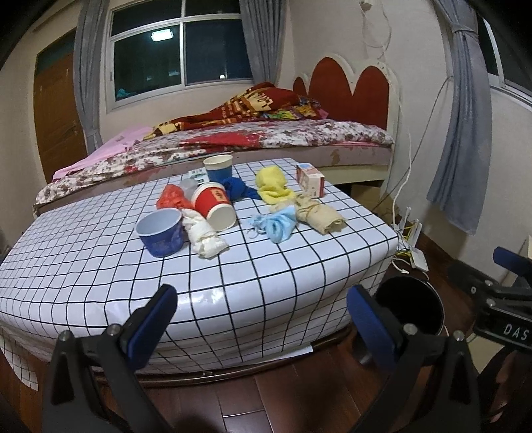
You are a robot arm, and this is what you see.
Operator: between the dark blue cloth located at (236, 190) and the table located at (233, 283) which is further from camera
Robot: The dark blue cloth is further.
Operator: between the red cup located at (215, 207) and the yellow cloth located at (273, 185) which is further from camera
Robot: The yellow cloth is further.
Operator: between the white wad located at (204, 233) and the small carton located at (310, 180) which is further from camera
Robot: The small carton is further.
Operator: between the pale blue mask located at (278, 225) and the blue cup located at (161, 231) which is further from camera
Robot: The pale blue mask is further.
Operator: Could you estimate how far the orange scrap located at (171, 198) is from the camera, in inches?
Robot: 14.1 in from the camera.
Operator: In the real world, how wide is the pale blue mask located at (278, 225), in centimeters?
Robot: About 6.8 cm across.
